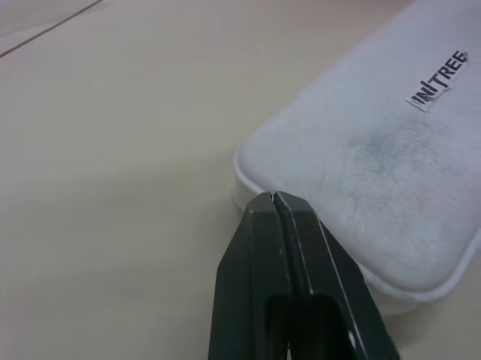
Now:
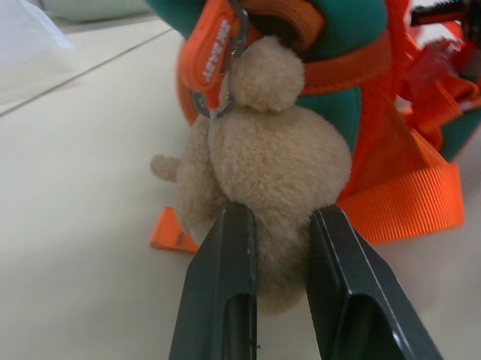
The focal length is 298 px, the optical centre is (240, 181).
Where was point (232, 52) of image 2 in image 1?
out of view
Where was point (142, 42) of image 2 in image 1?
out of view
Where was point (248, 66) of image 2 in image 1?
out of view
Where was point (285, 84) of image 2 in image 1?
out of view
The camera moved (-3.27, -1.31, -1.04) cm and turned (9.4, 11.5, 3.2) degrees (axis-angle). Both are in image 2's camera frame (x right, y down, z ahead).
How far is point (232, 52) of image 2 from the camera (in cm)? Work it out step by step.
Match in image 1: out of view, so can't triangulate
Depth by eye: about 8.1 cm
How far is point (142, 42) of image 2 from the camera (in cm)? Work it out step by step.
Match in image 1: out of view, so can't triangulate
Depth by eye: about 38.3 cm
